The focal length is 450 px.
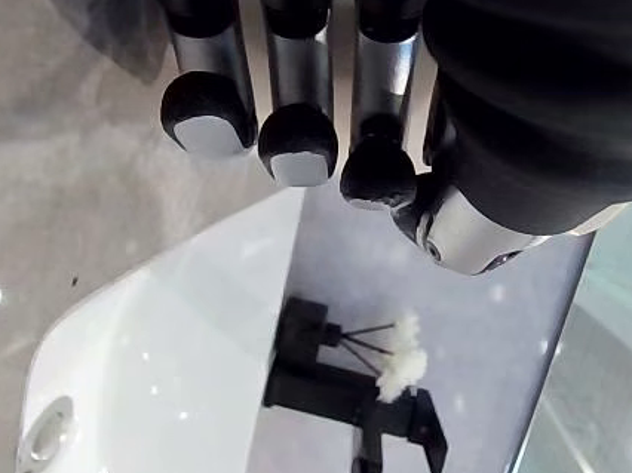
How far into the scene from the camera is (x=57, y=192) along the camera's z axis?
0.09 m

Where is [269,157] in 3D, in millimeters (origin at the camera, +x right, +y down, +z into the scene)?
(-10, -17, 96)

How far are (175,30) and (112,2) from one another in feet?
0.06

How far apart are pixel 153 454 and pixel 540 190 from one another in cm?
40.0

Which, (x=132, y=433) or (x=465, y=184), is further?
(x=132, y=433)

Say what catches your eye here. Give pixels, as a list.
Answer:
- sink [140,404]

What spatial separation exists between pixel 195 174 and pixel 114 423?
0.29 meters

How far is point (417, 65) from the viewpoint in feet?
0.32

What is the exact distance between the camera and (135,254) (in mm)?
130

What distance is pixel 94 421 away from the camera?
0.35 meters

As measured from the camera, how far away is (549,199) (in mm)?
62

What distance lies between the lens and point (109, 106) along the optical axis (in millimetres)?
100

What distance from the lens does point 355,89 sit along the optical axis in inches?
3.93

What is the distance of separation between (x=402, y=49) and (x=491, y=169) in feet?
0.13

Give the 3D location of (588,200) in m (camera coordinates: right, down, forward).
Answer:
(0.037, -0.005, 0.059)

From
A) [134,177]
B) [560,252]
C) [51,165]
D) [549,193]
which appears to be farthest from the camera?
[560,252]

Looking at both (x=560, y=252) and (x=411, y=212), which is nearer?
(x=411, y=212)

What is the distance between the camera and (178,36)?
8.5 cm
